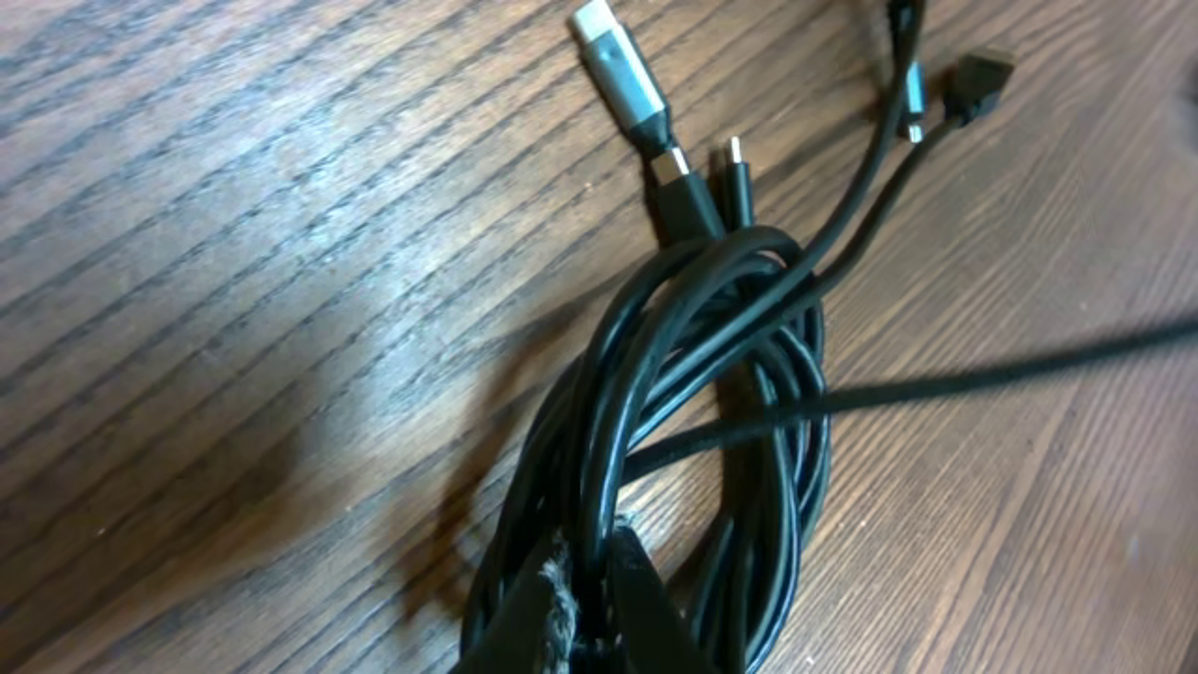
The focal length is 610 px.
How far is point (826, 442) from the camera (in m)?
0.160
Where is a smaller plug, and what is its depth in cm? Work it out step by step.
Location: (987, 64)
Edge pixels: (953, 74), (999, 95)
Apparent size = √((999 − 953)² + (95 − 74)²) = 51 px
Physical size ≈ 1.6 cm
Depth = focal length × physical size ÷ apparent size = 610 × 1.6 ÷ 51 = 19.1 cm
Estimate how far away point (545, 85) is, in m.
0.134
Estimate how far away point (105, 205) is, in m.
0.096
